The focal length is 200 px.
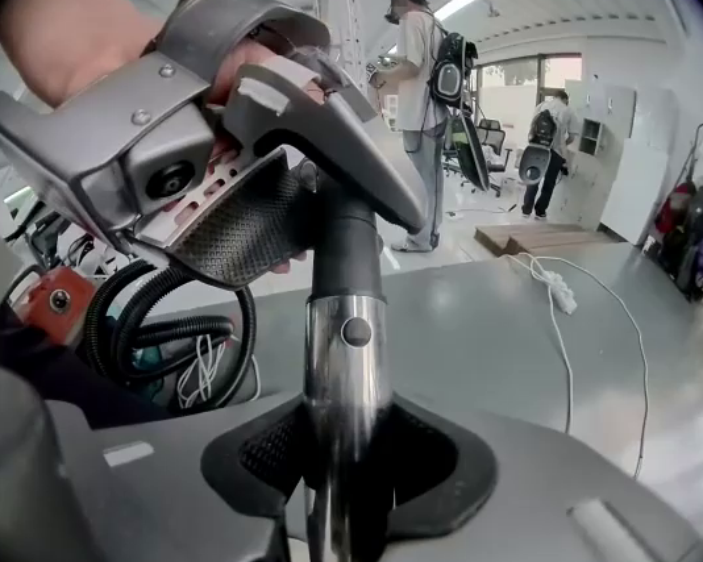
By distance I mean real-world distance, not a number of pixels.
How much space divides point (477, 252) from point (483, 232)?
0.649ft

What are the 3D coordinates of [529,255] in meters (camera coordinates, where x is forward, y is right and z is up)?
(0.766, 0.851, 0.130)

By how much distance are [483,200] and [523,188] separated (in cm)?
133.3

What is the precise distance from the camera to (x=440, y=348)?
48.3 centimetres

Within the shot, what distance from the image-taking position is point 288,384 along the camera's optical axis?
0.441 m

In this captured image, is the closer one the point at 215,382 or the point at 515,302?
the point at 215,382

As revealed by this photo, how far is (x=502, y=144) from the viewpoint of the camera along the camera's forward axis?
2451 mm

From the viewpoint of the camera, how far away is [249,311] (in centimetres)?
44.7

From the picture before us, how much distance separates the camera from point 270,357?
50.1cm

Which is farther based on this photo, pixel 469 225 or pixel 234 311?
pixel 469 225

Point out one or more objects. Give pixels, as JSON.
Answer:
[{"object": "small round dark button", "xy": [356, 333]}, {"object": "shiny chrome metal wand", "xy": [344, 396]}]

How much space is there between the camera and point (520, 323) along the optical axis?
506 mm

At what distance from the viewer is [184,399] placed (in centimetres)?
38.2

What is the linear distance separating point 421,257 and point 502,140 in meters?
3.067

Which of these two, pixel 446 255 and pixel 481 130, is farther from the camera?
pixel 481 130

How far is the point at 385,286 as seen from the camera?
0.684 m

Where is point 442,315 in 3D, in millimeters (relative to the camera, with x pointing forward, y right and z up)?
(568, 278, -102)

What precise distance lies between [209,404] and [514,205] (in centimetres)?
352.0
